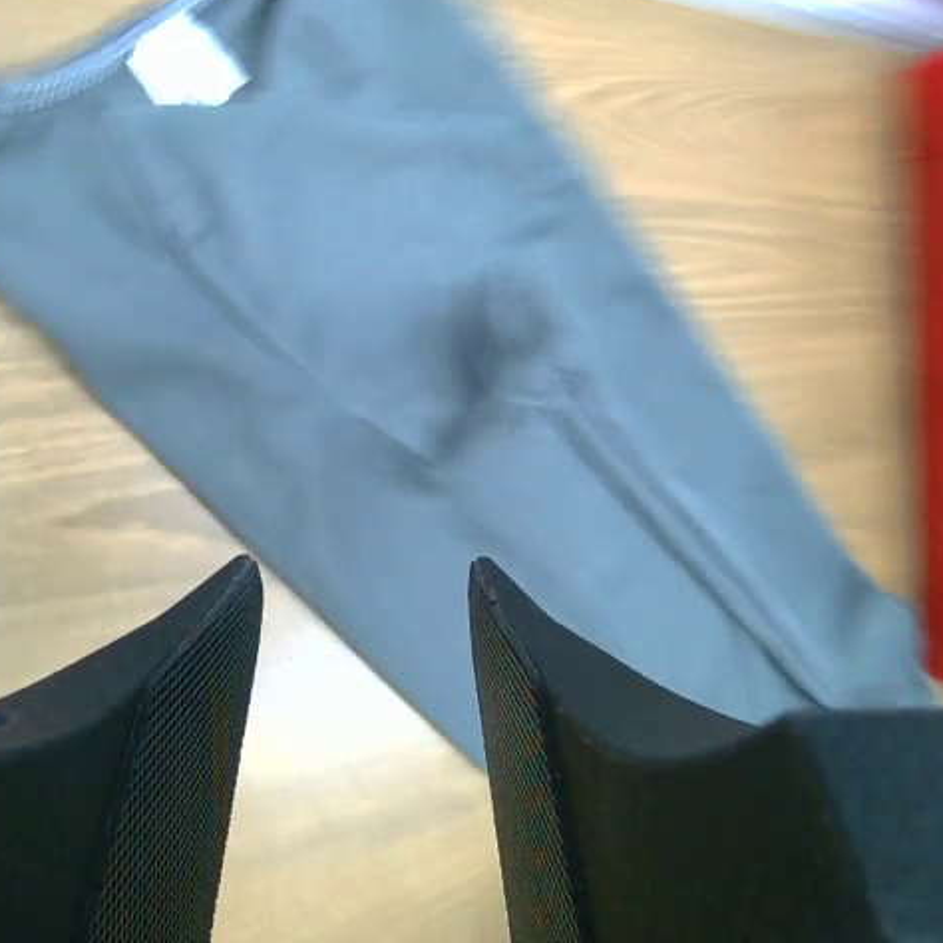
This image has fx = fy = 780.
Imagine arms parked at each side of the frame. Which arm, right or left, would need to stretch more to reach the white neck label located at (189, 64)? right
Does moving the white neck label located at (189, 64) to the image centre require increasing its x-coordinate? yes
